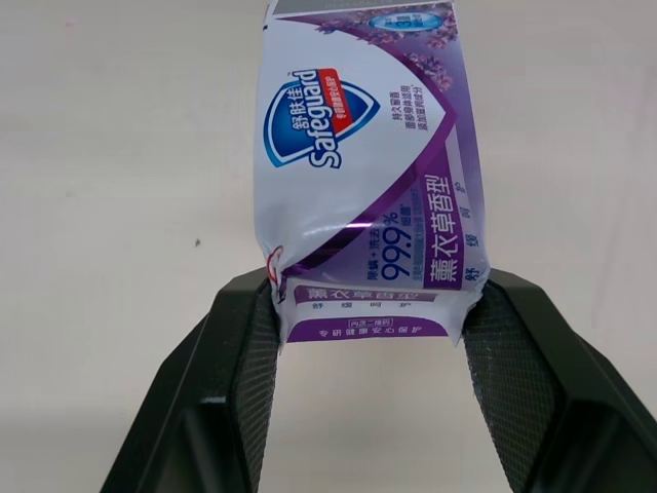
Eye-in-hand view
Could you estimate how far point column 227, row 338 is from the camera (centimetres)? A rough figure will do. 7 cm
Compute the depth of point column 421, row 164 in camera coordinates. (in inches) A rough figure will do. 3 in
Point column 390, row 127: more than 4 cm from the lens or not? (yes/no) yes
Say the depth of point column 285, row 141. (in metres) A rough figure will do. 0.09 m
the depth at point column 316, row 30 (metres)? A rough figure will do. 0.10 m
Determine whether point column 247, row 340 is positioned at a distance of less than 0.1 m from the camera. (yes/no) yes
